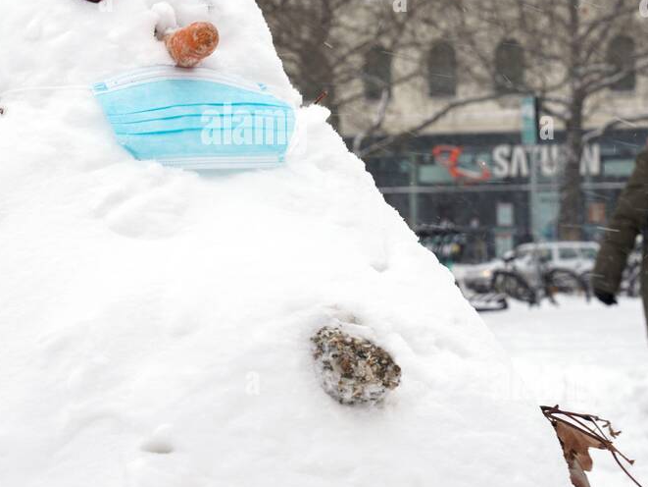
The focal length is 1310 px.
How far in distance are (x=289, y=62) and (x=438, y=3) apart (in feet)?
9.94

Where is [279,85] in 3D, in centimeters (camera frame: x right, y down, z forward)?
(-10, -35, 289)

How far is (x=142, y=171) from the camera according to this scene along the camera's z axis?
8.26ft

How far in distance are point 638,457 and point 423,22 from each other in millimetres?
10256

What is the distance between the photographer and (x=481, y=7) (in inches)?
786

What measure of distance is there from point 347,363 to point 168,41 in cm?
84

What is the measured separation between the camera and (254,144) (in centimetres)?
262

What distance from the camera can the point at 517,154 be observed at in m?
32.3

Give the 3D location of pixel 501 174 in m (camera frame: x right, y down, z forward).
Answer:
(4.37, -1.72, 32.58)

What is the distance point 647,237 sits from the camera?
5.96 m

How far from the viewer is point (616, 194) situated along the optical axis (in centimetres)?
3141

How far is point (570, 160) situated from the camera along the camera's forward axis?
23.0m

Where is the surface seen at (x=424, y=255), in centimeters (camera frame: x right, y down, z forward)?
(21, 2, 271)

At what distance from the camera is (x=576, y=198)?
23372mm

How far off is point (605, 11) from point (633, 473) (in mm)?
18765

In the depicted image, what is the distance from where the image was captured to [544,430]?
245cm
